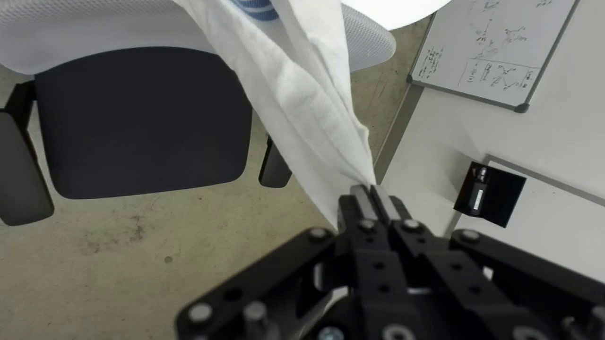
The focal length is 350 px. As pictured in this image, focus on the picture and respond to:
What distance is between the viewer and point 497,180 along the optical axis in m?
1.387

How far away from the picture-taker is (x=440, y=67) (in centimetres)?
170.7

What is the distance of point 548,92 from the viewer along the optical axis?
1322mm

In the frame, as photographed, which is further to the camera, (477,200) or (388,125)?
(388,125)

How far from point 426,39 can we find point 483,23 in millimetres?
293

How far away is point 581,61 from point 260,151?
49.83 inches

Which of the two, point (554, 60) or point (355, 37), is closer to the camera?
point (355, 37)

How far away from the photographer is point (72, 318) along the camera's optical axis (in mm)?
1457

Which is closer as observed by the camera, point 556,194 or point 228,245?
point 556,194

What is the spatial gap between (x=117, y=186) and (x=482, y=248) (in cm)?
95.8

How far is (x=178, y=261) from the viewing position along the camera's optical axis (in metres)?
1.584

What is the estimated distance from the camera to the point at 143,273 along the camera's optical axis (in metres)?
1.528

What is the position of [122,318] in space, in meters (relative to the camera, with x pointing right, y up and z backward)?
(-0.812, -0.666, -1.564)

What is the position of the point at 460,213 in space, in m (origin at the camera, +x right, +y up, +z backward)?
(0.697, -0.191, -1.534)

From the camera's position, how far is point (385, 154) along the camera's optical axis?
6.306ft

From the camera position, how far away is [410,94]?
1828 millimetres

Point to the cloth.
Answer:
[302, 103]

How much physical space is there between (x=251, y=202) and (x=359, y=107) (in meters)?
0.717
